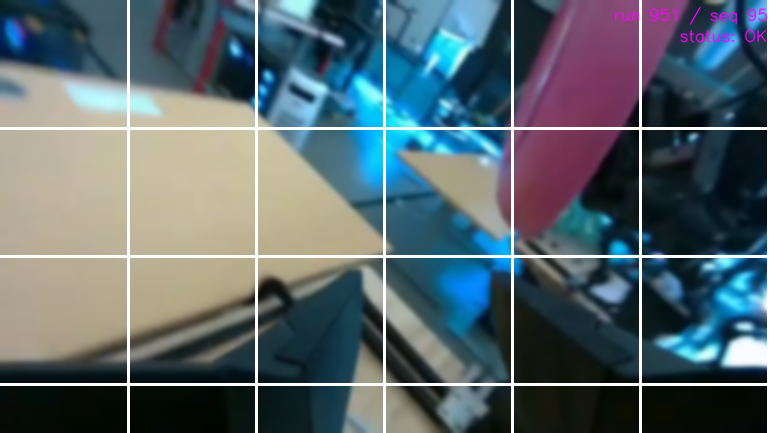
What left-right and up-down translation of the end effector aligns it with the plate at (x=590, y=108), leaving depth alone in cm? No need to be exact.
right 7 centimetres, up 4 centimetres
